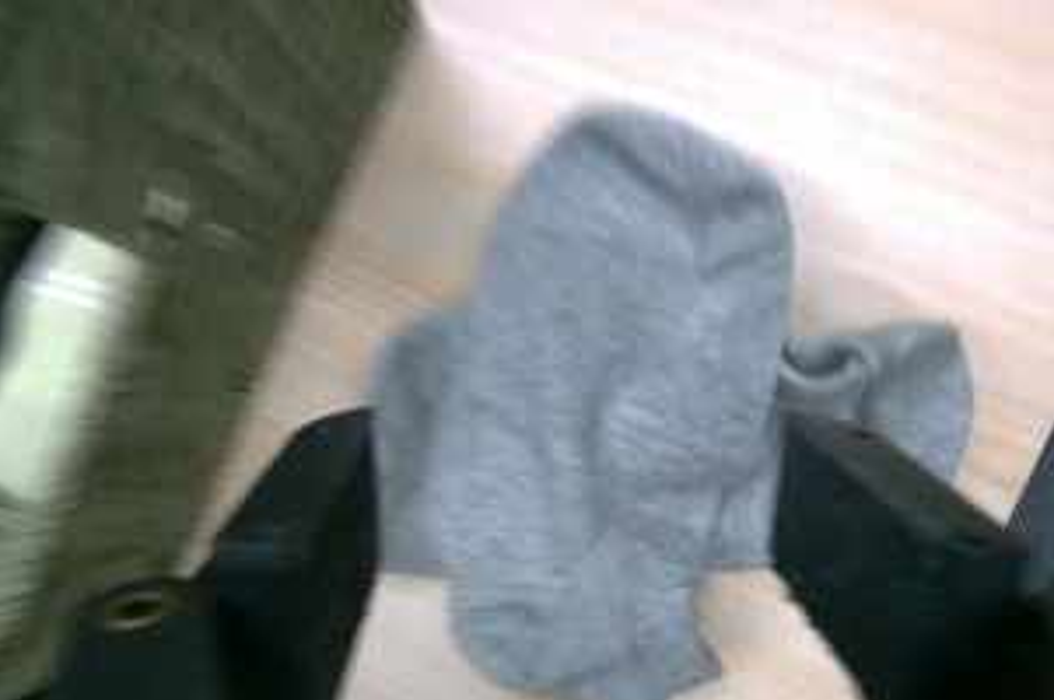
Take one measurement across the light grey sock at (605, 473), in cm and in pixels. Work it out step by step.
True size: about 12.6 cm
Edge pixels: (459, 646), (790, 257)
Apparent size = sqrt((790 - 459)^2 + (646 - 257)^2) = 511 px
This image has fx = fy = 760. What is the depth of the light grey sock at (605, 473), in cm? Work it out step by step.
Depth = focal length * true size / apparent size = 760 * 12.6 / 511 = 18.7 cm
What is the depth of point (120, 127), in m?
0.119
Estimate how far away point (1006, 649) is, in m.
0.071
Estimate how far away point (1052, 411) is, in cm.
18.4
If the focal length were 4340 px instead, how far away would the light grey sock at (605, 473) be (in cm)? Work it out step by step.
Depth = focal length * true size / apparent size = 4340 * 12.6 / 511 = 107.0 cm
